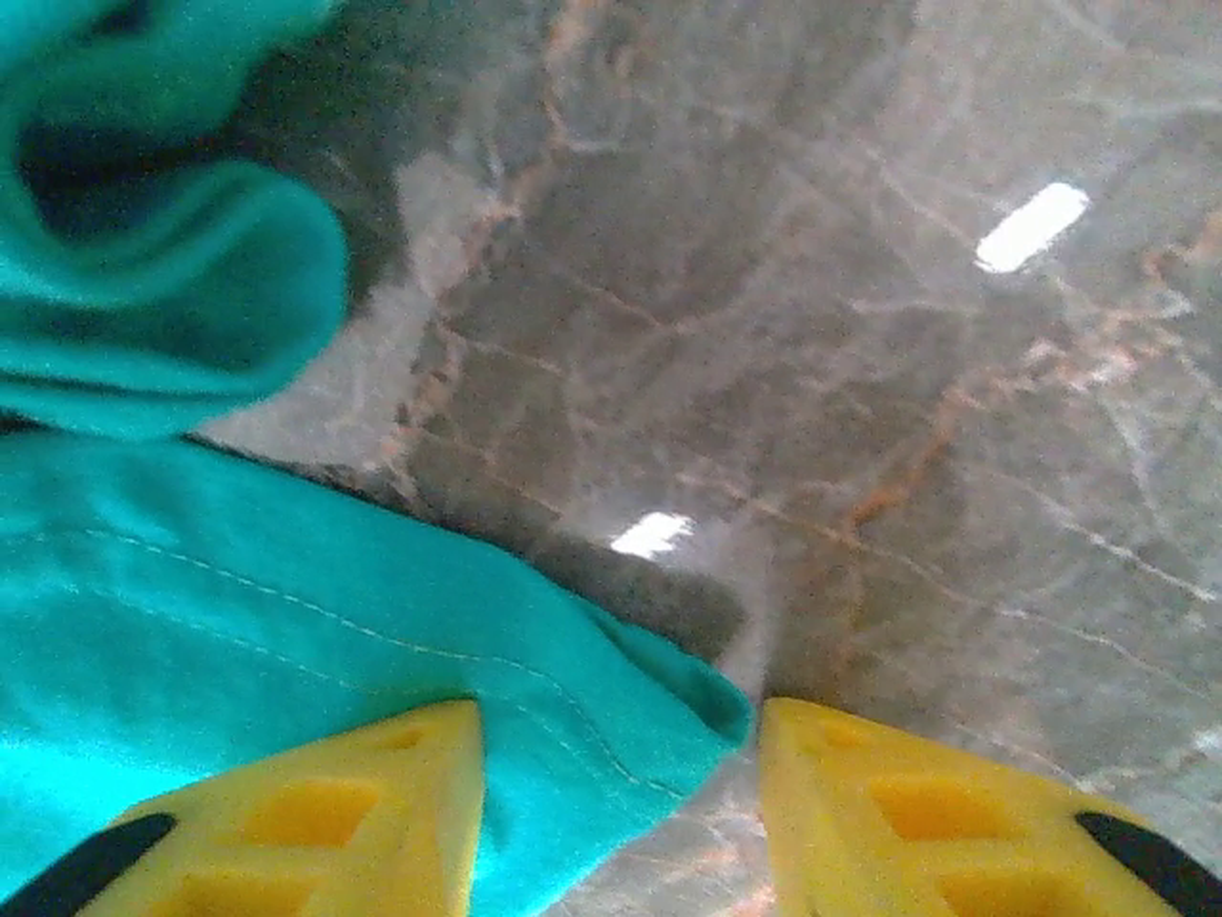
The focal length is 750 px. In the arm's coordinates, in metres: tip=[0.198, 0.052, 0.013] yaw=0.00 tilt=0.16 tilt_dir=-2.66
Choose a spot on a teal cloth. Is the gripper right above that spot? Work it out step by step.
Teal cloth: at (210, 612)
Going straight down, the gripper lands at: (621, 733)
Offset right in the image ≈ -0.043 m
Offset up in the image ≈ 0.024 m
Image right, in the arm's axes = (cos(yaw), sin(yaw)) = (cos(0.00), sin(0.00)) = (1.000, 0.000)
Image up, in the arm's axes = (-sin(yaw), cos(yaw)) = (0.000, 1.000)
Move = offset right × image right + offset up × image up = -0.043 × (1.000, 0.000) + 0.024 × (0.000, 1.000) = (-0.043, 0.024) m
Goal = tip + move = (0.198, 0.052) + (-0.043, 0.024) = (0.155, 0.076) m
Length of the move = √((-0.043)² + 0.024²) = 0.049 m
Lined up (within 0.02 m)? 0.049 ≥ 0.02, so no
